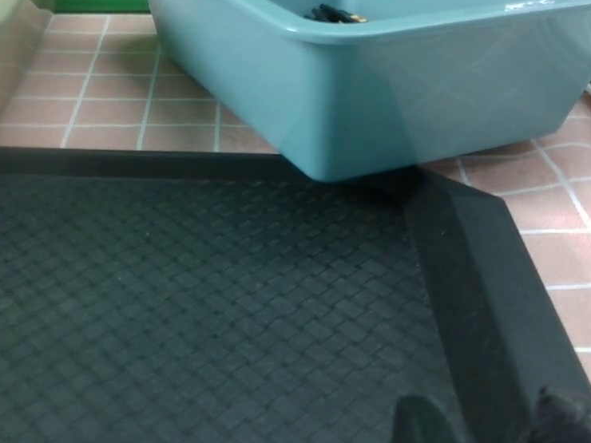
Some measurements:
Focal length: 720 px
[INFO] distance camera to the spot at (109,262): 337 mm
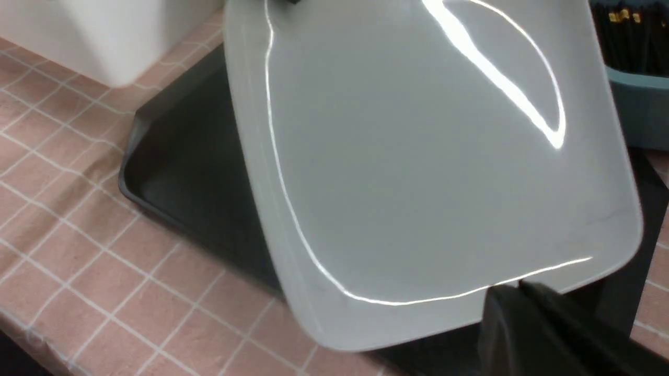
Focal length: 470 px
[INFO] distance camera to the spot at (53,117): 479 mm
